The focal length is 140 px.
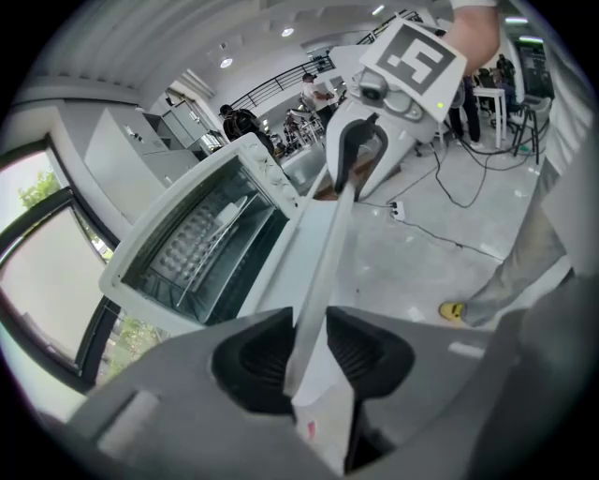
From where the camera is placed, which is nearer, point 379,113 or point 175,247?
point 379,113

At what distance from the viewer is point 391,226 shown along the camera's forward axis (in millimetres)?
1069

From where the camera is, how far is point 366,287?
87.7 centimetres

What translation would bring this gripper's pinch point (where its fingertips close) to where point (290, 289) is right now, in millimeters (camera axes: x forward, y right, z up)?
(173, -42, -54)

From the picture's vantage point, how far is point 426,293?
2.093ft

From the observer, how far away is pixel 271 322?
7.6 centimetres

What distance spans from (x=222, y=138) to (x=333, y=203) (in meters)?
6.11

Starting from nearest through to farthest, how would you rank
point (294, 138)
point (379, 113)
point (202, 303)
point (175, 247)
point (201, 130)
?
point (379, 113) < point (202, 303) < point (175, 247) < point (201, 130) < point (294, 138)

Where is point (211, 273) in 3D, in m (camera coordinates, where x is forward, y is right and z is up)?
(0.337, -0.258, -0.097)

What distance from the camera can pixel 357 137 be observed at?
0.497ft

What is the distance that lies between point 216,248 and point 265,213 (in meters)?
0.20

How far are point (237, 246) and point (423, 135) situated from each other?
40.8 centimetres

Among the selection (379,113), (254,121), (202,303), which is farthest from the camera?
(254,121)

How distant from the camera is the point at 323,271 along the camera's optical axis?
113mm

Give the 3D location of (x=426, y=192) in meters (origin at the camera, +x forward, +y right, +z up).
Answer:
(1.060, 1.111, 0.419)

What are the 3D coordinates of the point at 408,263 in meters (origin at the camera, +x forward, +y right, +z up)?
(0.811, 0.668, -0.174)

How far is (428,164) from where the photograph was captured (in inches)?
49.88

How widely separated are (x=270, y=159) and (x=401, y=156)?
11.87 inches

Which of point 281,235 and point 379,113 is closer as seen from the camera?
point 379,113

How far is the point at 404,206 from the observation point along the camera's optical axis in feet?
3.64

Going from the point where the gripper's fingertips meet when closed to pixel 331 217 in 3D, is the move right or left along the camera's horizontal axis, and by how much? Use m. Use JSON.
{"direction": "right", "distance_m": 0.058}

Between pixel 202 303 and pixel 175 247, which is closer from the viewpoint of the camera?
pixel 202 303

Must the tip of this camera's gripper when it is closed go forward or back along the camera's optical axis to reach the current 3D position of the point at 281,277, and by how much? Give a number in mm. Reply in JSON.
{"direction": "forward", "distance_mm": 206}

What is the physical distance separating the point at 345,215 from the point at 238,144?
10.92 inches

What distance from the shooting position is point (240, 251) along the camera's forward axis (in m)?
0.32

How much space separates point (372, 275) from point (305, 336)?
37.45 inches

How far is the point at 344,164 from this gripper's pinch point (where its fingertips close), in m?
0.16
